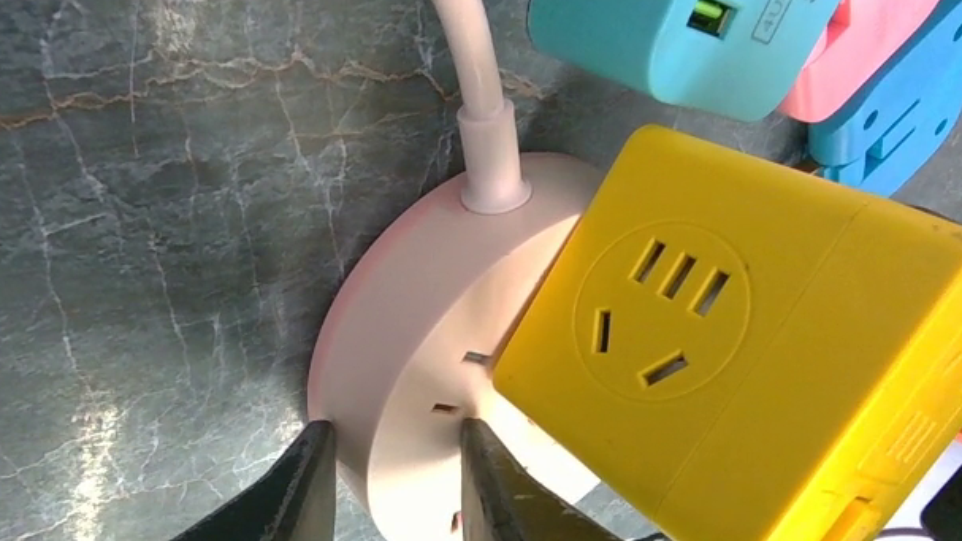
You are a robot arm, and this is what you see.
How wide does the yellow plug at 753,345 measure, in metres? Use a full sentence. Edge to edge, the yellow plug at 753,345 spans 0.072 metres.
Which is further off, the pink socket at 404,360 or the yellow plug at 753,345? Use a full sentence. Measured from the camera, the farther of the pink socket at 404,360 and the yellow plug at 753,345 is the pink socket.
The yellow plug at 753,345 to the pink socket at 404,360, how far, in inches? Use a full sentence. The distance from the yellow plug at 753,345 to the pink socket at 404,360 is 2.3 inches.
